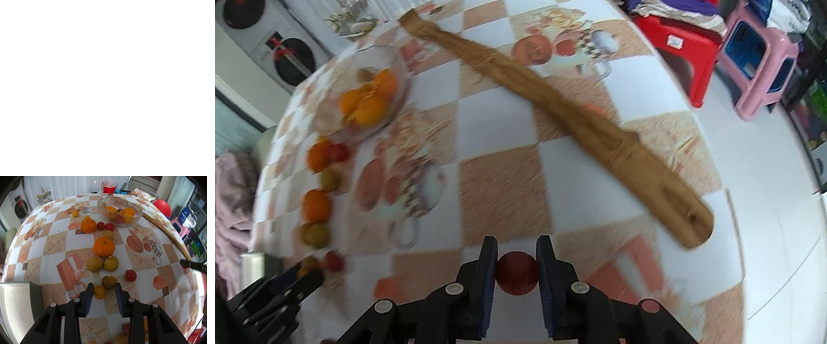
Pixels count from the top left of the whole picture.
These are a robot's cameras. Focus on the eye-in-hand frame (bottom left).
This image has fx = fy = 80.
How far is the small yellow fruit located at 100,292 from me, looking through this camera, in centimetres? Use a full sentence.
From where the picture was taken, the small yellow fruit located at 100,292 is about 11.0 centimetres away.

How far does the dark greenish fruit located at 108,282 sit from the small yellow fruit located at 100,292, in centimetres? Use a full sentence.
distance from the small yellow fruit located at 100,292 to the dark greenish fruit located at 108,282 is roughly 1.9 centimetres

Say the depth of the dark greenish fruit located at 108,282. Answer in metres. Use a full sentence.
Looking through the camera, the dark greenish fruit located at 108,282 is about 0.114 metres away.

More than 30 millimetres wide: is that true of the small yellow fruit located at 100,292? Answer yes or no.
no

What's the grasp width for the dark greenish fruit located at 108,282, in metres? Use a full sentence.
The dark greenish fruit located at 108,282 measures 0.023 metres across.

